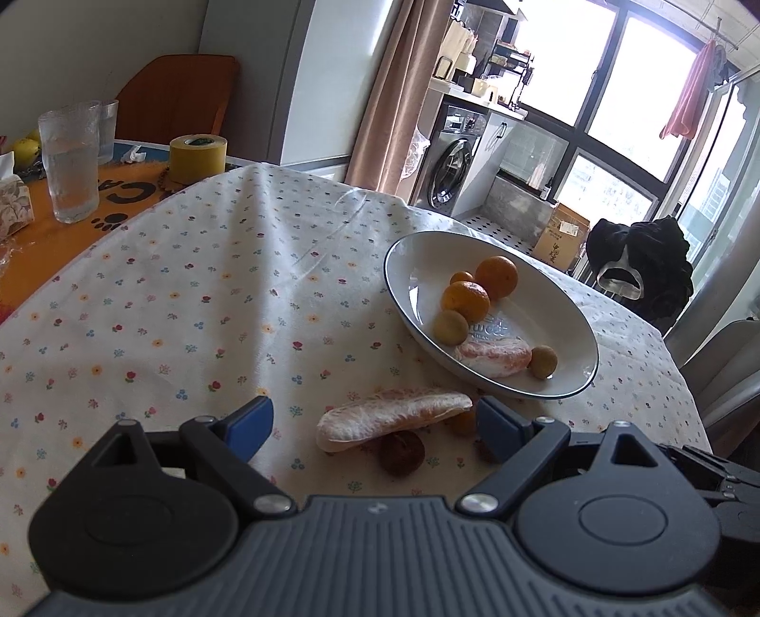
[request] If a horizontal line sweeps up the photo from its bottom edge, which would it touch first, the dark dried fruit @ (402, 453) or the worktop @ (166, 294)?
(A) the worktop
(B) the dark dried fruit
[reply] B
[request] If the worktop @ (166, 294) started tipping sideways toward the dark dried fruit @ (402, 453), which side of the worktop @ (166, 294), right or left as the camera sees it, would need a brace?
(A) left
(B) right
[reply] B
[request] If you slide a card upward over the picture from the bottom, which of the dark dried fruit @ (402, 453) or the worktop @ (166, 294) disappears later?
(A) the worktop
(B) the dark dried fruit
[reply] A
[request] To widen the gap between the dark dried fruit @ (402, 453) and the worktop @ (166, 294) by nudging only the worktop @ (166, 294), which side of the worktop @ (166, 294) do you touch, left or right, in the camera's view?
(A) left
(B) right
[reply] B
